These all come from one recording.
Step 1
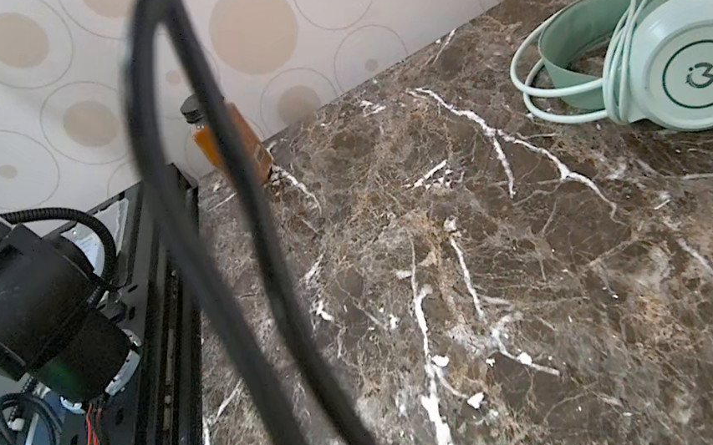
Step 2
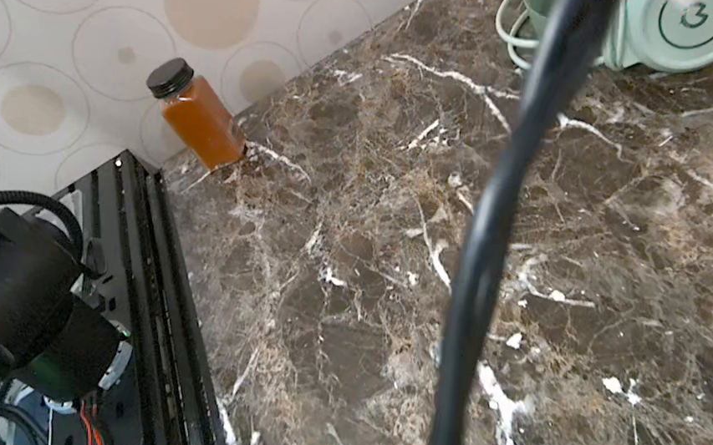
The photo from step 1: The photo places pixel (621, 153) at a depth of 425 mm.
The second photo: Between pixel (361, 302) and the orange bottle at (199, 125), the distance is 264 mm.
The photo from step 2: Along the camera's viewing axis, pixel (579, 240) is 371 mm out.
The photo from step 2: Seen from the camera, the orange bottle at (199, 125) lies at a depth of 577 mm.
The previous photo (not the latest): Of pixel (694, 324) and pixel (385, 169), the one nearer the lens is pixel (694, 324).
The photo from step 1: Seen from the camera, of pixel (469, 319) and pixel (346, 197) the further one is pixel (346, 197).
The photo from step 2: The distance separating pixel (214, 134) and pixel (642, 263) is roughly 421 mm.
